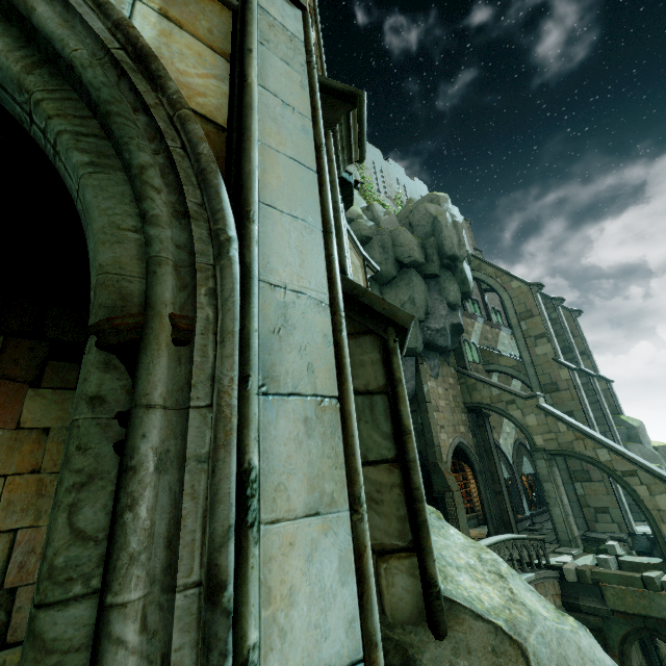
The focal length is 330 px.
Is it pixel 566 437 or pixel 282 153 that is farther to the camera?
pixel 566 437

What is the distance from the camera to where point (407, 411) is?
2.25m

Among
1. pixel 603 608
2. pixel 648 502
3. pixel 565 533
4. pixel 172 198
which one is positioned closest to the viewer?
pixel 172 198

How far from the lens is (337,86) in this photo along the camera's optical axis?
11.4 feet

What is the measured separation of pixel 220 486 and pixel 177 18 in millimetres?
2681

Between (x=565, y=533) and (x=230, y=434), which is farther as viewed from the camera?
(x=565, y=533)

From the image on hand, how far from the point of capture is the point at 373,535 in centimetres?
202

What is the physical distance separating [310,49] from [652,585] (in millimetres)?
17830

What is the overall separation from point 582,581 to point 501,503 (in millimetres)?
6840

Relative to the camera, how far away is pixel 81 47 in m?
1.50

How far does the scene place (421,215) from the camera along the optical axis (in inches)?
926

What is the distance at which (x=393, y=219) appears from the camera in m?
23.7

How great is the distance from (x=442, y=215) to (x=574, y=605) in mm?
20688

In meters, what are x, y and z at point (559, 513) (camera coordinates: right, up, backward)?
(11.54, -9.21, -16.98)

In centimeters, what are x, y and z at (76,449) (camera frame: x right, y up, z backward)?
(-90, -41, -117)

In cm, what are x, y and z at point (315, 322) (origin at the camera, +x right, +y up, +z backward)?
(-9, 6, -168)

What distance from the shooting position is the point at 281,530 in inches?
47.4

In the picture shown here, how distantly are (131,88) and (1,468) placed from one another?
20.6 feet

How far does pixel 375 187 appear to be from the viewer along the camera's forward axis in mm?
28031

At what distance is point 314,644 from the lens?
44.8 inches

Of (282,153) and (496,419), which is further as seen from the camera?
(496,419)

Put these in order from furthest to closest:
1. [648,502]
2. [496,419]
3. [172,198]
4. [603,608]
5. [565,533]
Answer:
[496,419] → [565,533] → [648,502] → [603,608] → [172,198]

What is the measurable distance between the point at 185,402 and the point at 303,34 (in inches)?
123
